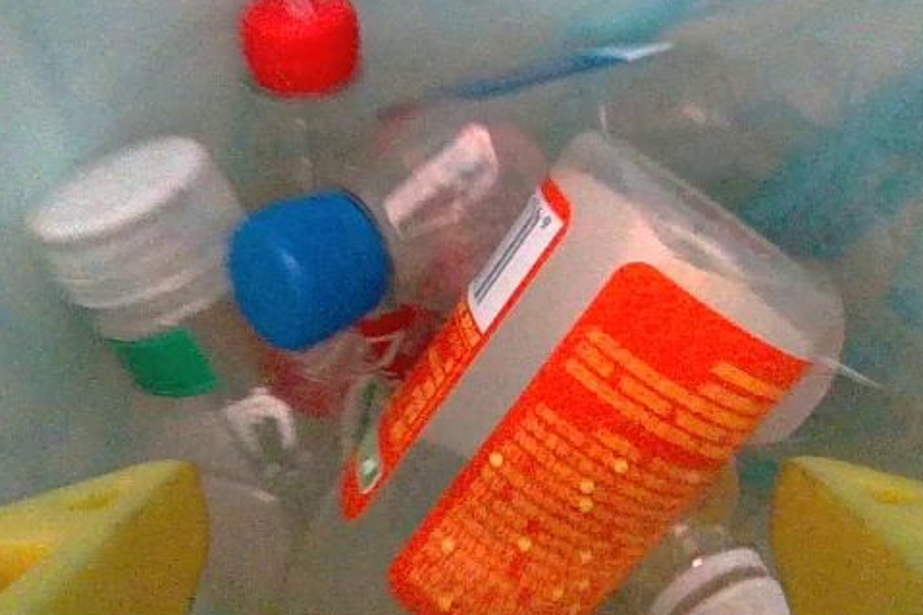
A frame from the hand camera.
To shove the orange-labelled bottle at x=609, y=461 toward the middle of the image, which side of it do you press on, left or right?
a) left
b) right
-> b
Which way should the wrist shift in the image, right or left, to go from hovering above the blue cap at x=307, y=268 to hovering above the orange-labelled bottle at x=609, y=461?
a) right
b) left
-> a
To swap the white cap at x=137, y=220 and the blue cap at x=307, y=268, which way should someone at the camera slide the white cap at x=137, y=220, right or left?
a) left
b) right
-> b
